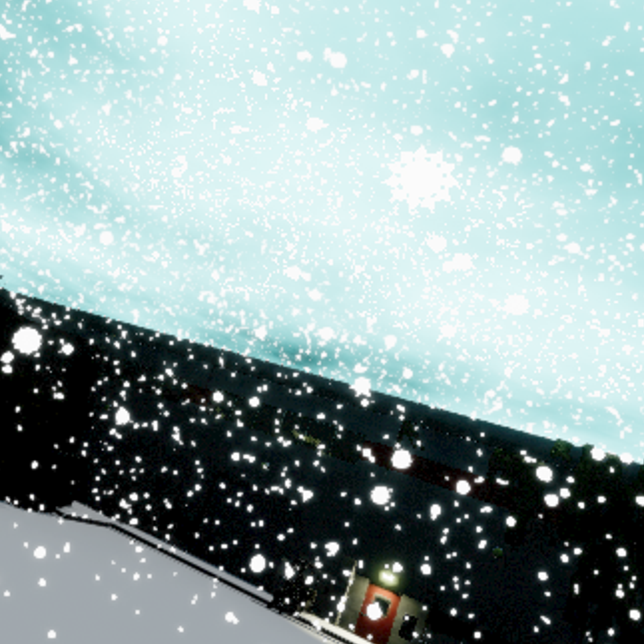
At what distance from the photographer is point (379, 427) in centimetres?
3206

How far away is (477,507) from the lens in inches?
1172

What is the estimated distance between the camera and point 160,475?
34244 millimetres

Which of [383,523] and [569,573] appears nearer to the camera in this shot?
[569,573]

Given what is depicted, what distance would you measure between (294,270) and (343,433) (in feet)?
95.8

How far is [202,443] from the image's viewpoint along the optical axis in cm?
3451

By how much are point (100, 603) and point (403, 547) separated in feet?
54.0

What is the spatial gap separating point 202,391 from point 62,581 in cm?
1861

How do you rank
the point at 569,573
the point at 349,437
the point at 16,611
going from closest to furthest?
the point at 16,611
the point at 569,573
the point at 349,437

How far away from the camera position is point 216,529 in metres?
32.8

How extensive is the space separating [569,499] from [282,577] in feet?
43.2

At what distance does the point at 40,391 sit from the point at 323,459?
14255mm

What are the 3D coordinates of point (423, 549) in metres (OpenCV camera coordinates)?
(4.24, 10.24, 29.63)

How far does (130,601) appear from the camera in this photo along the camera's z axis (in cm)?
1842

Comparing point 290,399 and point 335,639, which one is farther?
point 290,399

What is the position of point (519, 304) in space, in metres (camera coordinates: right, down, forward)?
(0.89, -0.08, 3.21)

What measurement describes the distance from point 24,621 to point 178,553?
1883cm

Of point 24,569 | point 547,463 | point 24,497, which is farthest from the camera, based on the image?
point 547,463

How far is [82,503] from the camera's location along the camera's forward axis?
35070mm

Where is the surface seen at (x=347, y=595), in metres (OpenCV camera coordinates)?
(0.93, 12.56, 29.68)

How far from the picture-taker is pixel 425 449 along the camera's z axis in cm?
3129

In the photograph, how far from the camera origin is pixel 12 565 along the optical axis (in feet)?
54.3
